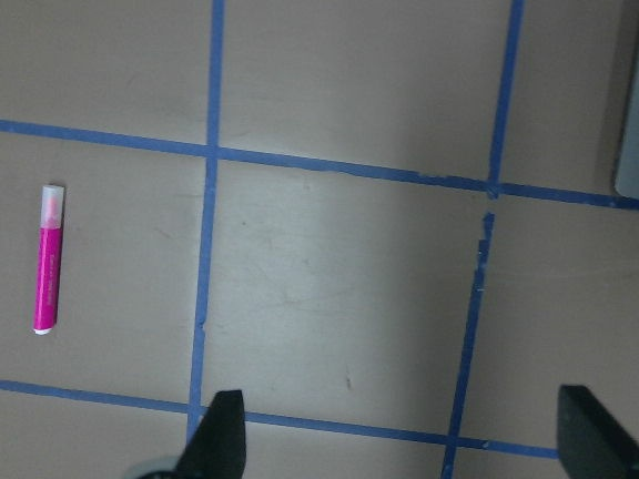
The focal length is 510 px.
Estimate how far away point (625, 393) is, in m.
0.47
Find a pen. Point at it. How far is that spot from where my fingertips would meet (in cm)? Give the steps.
Where the fingertips would meet: pixel (397, 399), depth ~ 16.0 cm
Pen: pixel (49, 260), depth ~ 44.6 cm
Ahead = object depth - fingertip depth = 44.6 - 16.0 = 28.6 cm
Right of the fingertips ~ -28.0 cm
Down from the fingertips ~ -1.8 cm
Total distance = sqrt(ahead**2 + right**2 + down**2) = sqrt(28.6**2 + (-28.0)**2 + (-1.8)**2) = 40.1 cm
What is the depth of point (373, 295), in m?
0.46
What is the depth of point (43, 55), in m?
0.42
